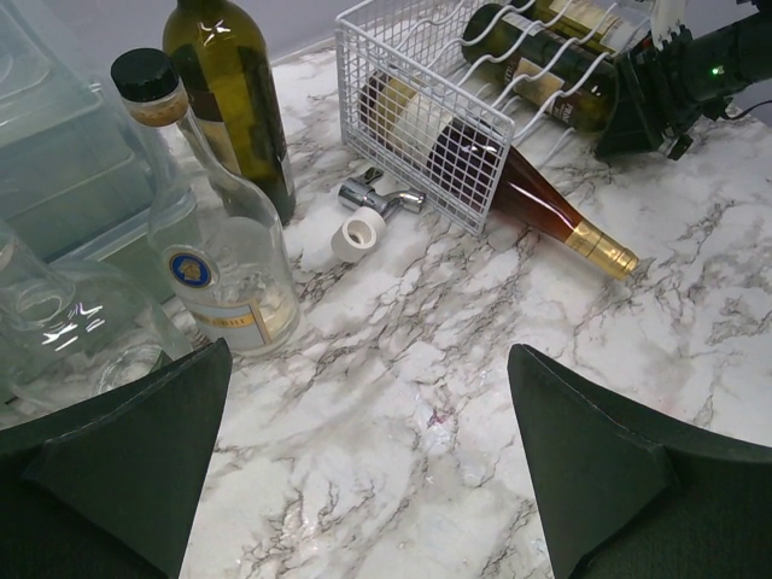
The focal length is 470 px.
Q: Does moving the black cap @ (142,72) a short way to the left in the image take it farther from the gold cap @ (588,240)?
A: yes
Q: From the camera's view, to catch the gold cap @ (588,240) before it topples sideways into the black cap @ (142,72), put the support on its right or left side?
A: left
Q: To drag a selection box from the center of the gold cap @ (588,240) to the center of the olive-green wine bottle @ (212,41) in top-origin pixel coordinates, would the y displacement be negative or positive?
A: negative
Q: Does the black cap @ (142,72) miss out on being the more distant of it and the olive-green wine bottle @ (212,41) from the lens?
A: yes
